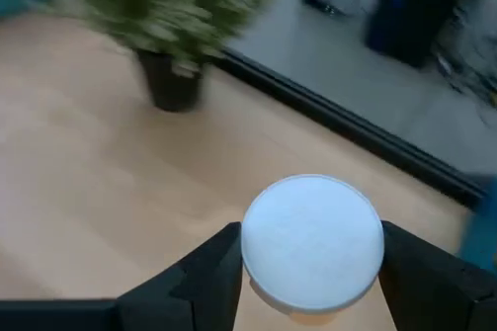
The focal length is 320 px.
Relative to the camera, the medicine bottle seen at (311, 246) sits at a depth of ten centimetres.
